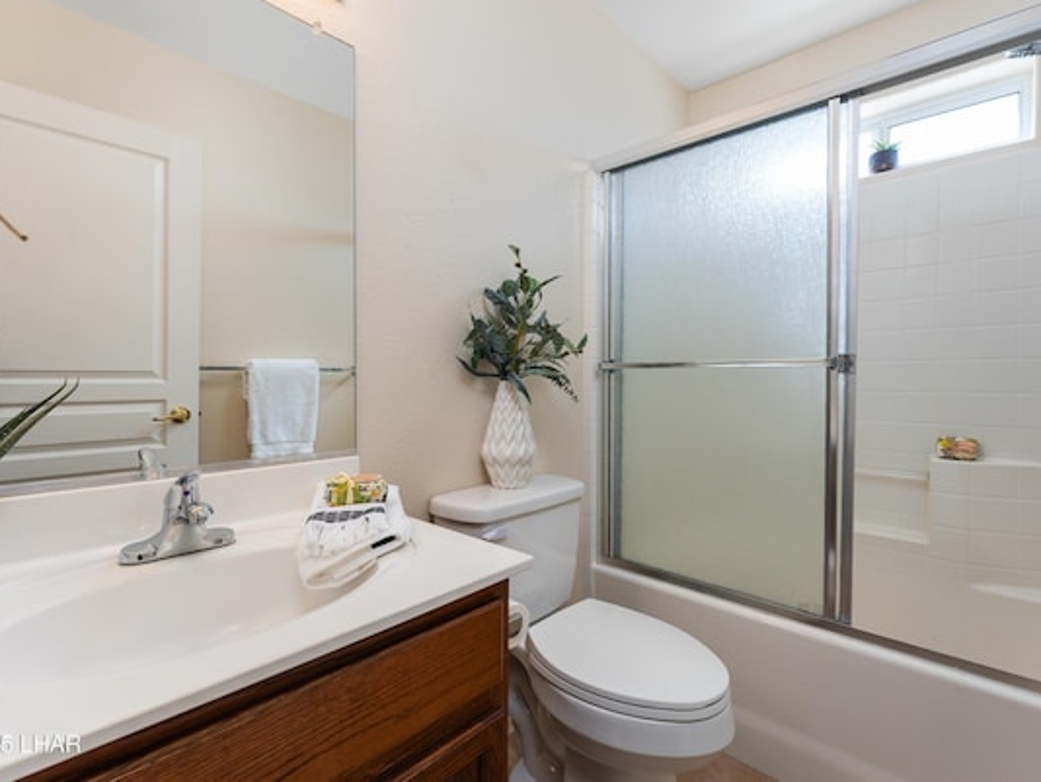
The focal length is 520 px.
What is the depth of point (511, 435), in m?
1.392
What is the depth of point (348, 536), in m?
0.782
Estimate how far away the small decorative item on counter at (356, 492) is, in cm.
95.2
